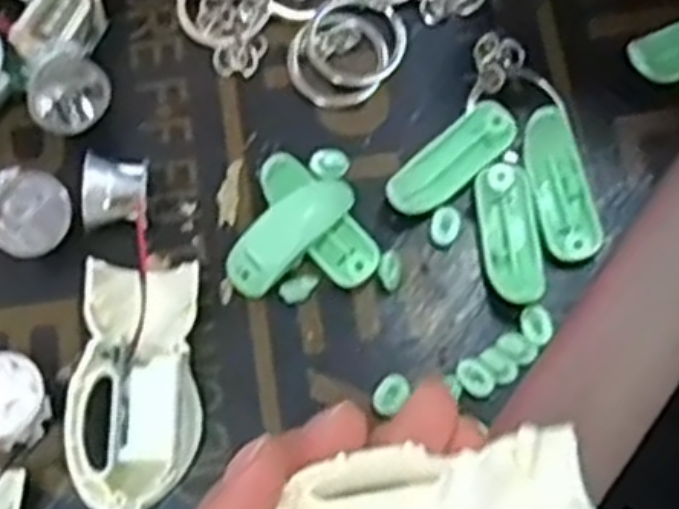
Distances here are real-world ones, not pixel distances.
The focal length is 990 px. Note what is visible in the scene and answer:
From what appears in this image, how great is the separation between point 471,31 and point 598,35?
1.49 inches

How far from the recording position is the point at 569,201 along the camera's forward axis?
0.923ft

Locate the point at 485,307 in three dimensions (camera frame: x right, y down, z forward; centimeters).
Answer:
(4.1, 1.5, 28.0)

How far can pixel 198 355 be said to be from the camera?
10.83 inches

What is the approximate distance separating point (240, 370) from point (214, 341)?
0.43 inches

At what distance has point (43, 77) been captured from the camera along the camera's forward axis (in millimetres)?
274

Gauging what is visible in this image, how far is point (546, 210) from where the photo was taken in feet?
0.924

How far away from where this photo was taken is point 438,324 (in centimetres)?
27.9

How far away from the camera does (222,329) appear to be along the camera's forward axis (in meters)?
0.278

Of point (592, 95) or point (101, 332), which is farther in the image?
point (592, 95)

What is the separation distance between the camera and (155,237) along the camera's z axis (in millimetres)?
284

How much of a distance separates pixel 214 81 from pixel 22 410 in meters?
0.111

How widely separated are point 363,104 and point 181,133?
55mm

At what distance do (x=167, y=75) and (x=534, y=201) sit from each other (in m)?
0.116

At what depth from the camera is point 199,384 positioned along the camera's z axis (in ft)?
0.893

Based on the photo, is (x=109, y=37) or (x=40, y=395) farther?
(x=109, y=37)

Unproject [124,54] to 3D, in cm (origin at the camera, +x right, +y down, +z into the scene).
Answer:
(-6.7, -6.2, 30.1)

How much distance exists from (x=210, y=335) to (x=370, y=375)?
46 millimetres

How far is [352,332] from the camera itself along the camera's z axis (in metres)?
0.279

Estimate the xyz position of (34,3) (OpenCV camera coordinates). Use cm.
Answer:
(-9.1, -7.5, 28.7)

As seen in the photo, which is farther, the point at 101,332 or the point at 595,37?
the point at 595,37
